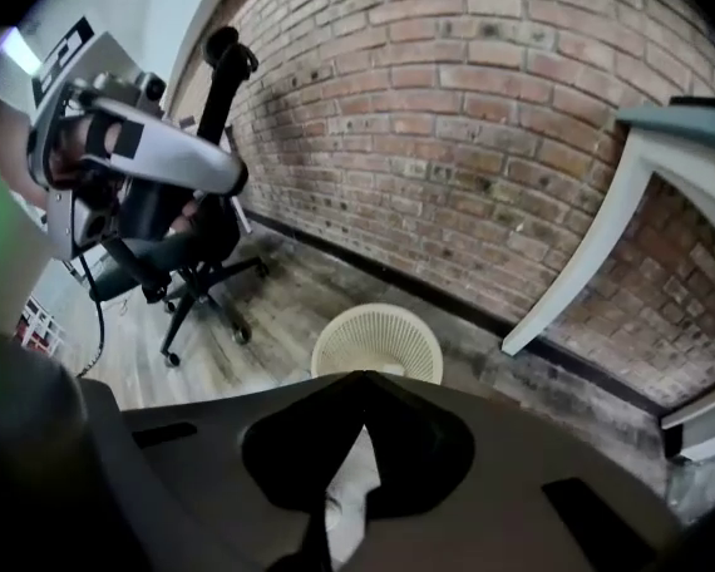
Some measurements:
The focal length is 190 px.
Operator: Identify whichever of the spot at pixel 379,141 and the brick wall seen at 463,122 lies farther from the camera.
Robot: The spot at pixel 379,141.
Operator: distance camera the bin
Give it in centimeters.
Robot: 55.3 centimeters.
